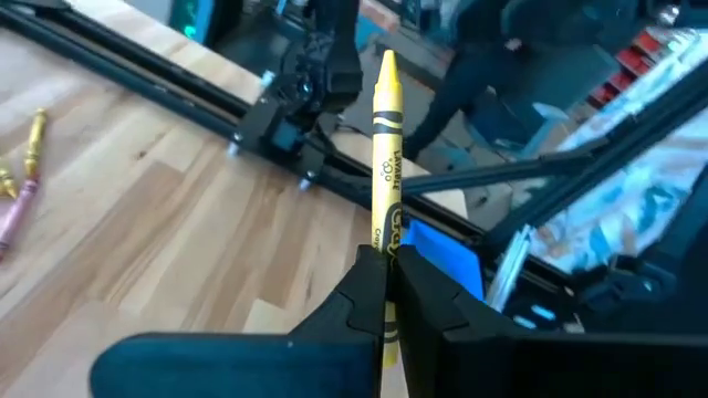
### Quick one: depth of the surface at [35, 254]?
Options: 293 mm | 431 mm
293 mm

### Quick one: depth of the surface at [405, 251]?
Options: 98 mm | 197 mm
98 mm

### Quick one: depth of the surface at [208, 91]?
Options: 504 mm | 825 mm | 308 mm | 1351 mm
504 mm

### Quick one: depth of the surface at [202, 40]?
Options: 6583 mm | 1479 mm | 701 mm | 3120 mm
1479 mm

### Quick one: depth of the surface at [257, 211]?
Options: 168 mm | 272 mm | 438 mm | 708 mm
438 mm

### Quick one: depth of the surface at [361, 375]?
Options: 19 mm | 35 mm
35 mm

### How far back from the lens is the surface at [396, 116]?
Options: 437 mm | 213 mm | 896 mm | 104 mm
104 mm

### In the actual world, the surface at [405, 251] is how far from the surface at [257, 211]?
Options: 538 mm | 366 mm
366 mm

